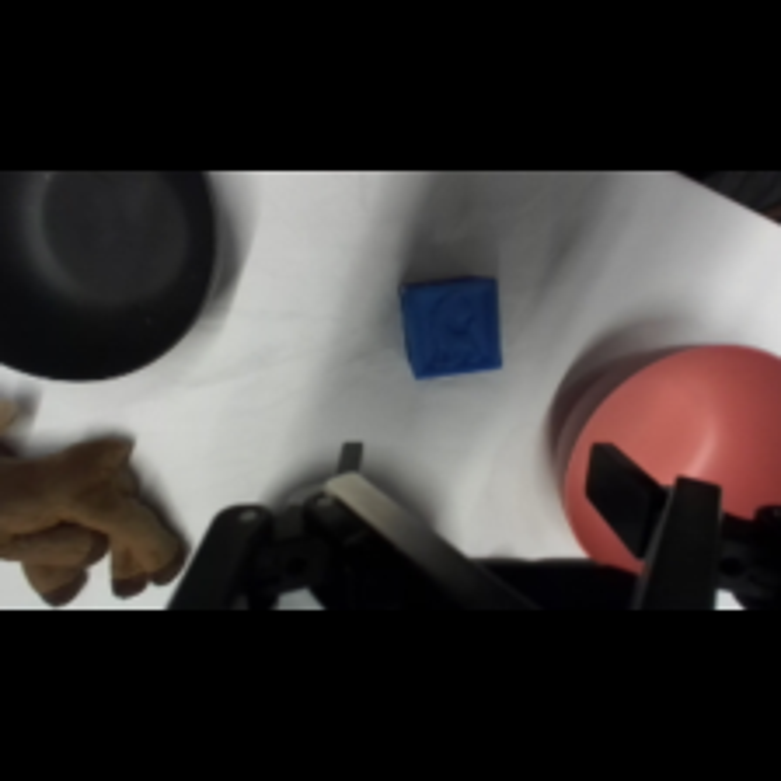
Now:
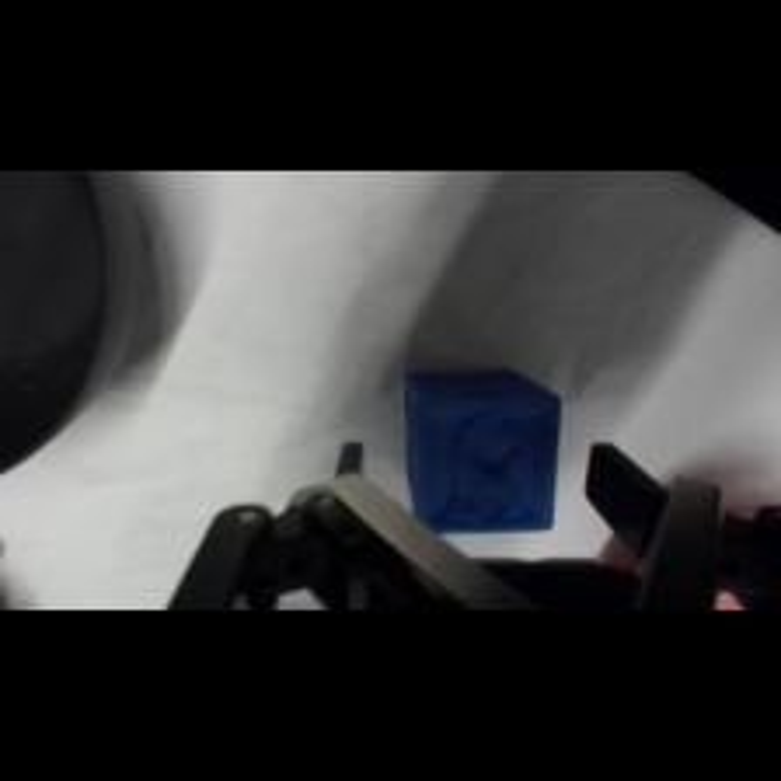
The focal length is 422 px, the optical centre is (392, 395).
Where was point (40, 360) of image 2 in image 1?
[152, 301]
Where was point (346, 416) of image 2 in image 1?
[361, 320]
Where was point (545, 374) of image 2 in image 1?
[496, 276]
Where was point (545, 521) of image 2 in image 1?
[497, 361]
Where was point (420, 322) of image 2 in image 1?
[405, 247]
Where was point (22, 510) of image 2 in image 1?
[148, 410]
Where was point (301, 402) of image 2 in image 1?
[329, 313]
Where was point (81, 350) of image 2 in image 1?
[179, 290]
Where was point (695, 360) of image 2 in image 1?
[601, 254]
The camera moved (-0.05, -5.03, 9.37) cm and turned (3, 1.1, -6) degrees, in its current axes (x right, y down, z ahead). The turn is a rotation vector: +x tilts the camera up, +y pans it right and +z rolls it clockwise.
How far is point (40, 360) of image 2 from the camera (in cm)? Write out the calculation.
Same point in image 1: (152, 301)
Lens distortion: small
With the camera's turn undone = (152, 301) rotated by (-3, -1.1, 6) degrees = (154, 298)
Shift in x = 154 - 40 = 114 px
Pixels from centre = 154 - 392 = -238 px
Depth = (focal length × move right - pixels from centre × move ahead) / shift = (422 × (-0.05) - (-238) × 9.37) / 114 = (-21.1 - (-2230.06)) / 114 = 2208.96 / 114 = 19.4 cm
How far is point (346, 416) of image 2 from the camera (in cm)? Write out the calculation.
Same point in image 1: (361, 320)
Lens distortion: small
With the camera's turn undone = (361, 320) rotated by (-3, -1.1, 6) degrees = (360, 339)
Shift in y = 339 - 416 = -77 px
Pixels from centre = 339 - 395 = -56 px
Depth = (focal length × move down - pixels from centre × move ahead) / shift = (422 × (-5.03) - (-56) × 9.37) / (-77) = (-2122.66 - (-524.72)) / (-77) = -1597.94 / (-77) = 20.8 cm
